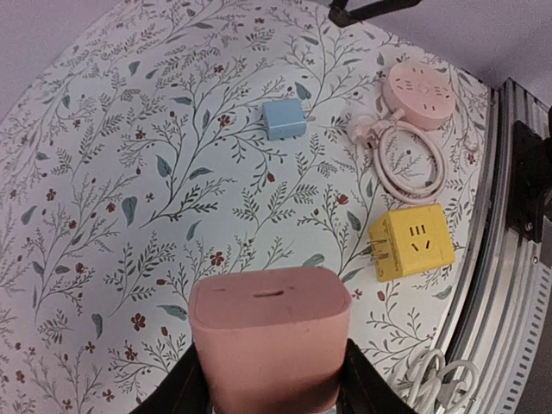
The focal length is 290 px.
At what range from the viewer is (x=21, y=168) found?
0.31m

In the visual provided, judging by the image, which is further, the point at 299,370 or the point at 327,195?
the point at 327,195

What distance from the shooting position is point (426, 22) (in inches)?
15.63

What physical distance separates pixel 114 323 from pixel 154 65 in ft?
1.13

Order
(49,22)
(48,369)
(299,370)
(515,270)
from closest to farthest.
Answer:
1. (299,370)
2. (48,369)
3. (515,270)
4. (49,22)

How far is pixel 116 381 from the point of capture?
232 mm

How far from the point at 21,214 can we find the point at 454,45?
726 mm

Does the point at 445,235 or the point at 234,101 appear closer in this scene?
the point at 445,235

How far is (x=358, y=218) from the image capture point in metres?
0.30

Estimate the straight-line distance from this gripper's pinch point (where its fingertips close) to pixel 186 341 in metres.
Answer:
0.20

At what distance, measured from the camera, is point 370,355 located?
25.1cm

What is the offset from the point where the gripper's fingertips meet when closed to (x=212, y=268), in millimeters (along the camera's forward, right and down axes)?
(186, -60, 12)

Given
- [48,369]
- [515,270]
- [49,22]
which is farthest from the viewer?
[49,22]

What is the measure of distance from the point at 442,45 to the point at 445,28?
0.04 metres

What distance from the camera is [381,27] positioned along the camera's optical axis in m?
0.42

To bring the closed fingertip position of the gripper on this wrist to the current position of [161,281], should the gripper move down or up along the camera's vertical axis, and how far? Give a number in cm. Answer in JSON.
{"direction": "down", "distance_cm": 2.6}

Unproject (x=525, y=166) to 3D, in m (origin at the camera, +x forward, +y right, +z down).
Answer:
(0.310, 0.358, -0.052)

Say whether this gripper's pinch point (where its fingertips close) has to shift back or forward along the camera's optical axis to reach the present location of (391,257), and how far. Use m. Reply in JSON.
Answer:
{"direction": "forward", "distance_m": 0.150}

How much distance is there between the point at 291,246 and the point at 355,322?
0.10 metres

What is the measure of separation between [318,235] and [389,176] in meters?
0.10

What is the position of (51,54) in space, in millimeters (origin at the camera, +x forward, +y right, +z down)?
(379, -401, -266)

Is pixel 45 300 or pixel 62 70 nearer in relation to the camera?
pixel 45 300

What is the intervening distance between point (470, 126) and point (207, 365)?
1.452 ft

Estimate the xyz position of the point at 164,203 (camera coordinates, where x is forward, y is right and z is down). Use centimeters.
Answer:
(30.0, -11.7, 0.2)

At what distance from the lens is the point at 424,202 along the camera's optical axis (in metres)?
0.30

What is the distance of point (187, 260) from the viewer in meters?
0.28

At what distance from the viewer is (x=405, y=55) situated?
1.295 feet
